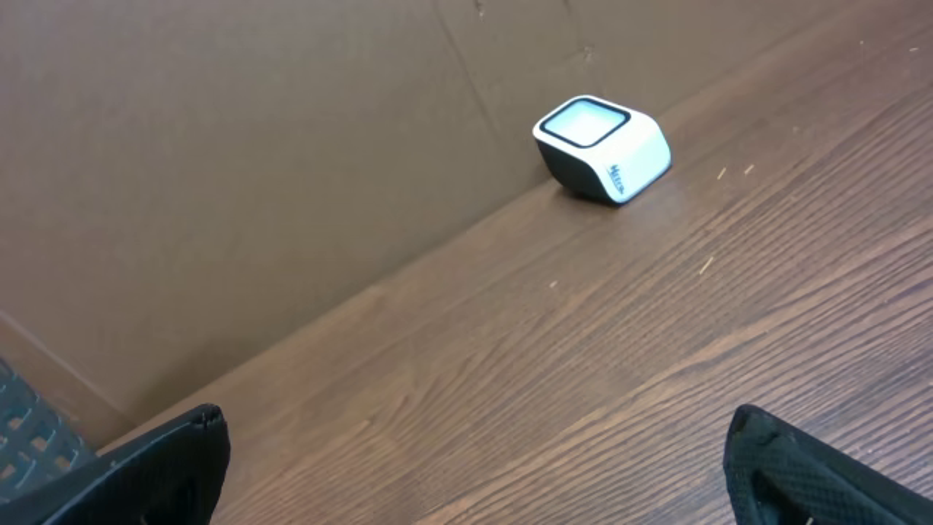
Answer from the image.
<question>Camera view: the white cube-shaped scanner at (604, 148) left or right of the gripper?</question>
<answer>right</answer>
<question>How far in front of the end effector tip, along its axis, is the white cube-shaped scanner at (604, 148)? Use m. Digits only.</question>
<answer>0.407</answer>
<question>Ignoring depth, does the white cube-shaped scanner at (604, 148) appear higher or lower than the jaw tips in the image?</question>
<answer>higher</answer>
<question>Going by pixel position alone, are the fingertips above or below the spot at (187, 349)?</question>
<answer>below</answer>
